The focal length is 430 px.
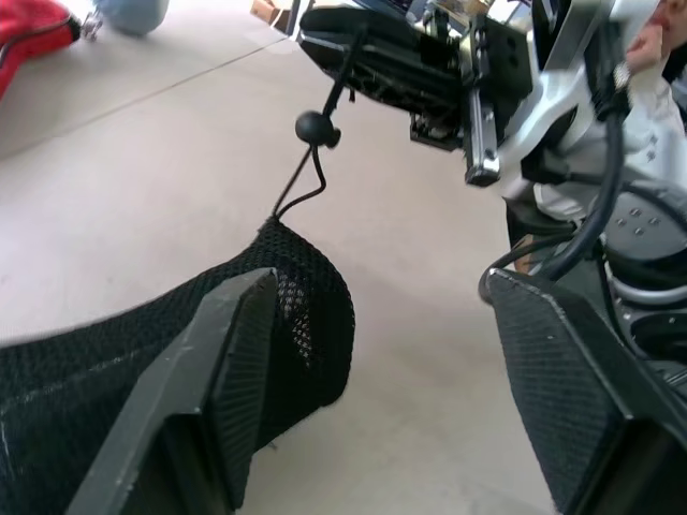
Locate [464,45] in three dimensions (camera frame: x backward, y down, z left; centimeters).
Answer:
(-18.9, -9.7, -5.4)

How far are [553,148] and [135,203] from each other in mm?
247

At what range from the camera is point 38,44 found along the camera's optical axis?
321 millimetres

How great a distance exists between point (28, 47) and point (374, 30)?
0.949 ft

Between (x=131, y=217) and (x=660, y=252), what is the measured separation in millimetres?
345

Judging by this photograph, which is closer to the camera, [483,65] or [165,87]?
[483,65]

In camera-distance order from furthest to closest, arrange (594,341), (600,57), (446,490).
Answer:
1. (446,490)
2. (600,57)
3. (594,341)

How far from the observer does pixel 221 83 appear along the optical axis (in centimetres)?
44.5

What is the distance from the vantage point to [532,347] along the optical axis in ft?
0.264

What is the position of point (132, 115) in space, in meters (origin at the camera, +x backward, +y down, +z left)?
(-0.338, -0.116, 0.171)

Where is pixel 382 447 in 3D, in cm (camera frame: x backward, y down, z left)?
(-22.6, 10.2, -2.1)

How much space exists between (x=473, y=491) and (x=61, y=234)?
0.269 metres

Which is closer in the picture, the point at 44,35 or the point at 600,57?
the point at 600,57

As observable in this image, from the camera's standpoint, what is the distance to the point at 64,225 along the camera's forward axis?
236 mm

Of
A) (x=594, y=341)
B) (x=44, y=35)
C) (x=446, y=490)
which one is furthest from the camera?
(x=44, y=35)

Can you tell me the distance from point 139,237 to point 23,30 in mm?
203

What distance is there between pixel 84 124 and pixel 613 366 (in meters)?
0.354

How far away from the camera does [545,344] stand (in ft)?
0.249

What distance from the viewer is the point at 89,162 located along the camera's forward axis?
0.281 meters

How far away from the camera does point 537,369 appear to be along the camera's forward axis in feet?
0.259

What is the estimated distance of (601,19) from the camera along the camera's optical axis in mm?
164

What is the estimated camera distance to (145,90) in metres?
0.371

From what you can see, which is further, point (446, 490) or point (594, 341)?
point (446, 490)
